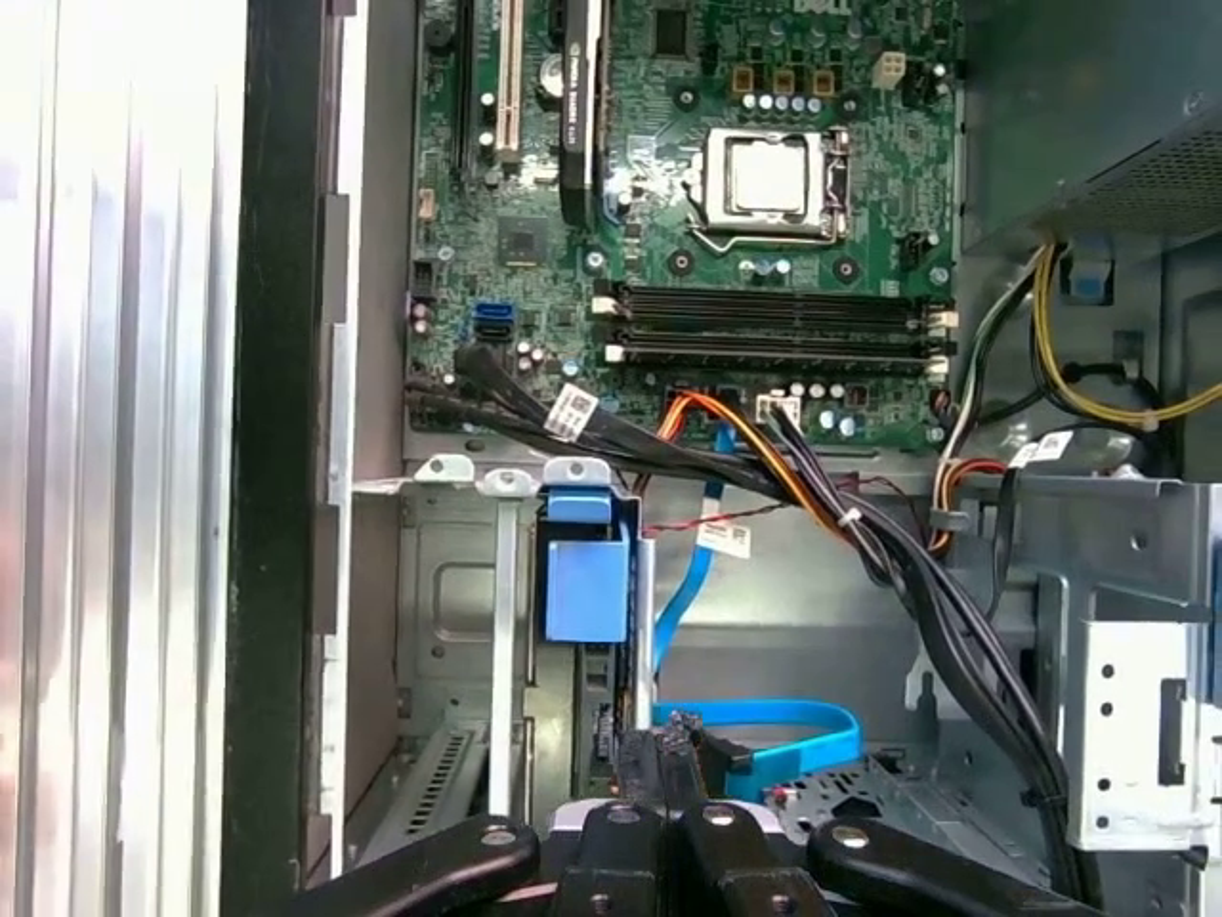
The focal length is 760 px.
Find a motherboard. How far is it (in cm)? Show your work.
Location: (676, 195)
Opposite edges: (414, 218), (952, 225)
Apparent span = sqrt((952 - 414)^2 + (225 - 218)^2) = 538 px
Physical span ≈ 24.2 cm
Depth = focal length * physical span / apparent span = 760 * 24.2 / 538 = 34.2 cm
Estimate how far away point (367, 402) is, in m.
0.287
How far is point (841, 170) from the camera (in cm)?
33.9
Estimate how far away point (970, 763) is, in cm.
32.3
